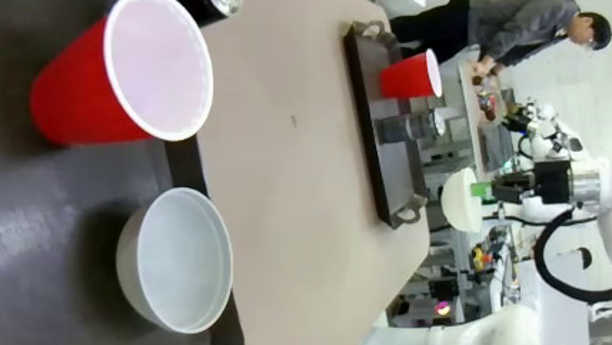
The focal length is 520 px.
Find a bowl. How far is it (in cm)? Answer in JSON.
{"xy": [175, 264], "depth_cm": 42.5}
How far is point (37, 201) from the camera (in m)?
0.335
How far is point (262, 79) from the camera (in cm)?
64.8
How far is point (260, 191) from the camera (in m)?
0.606
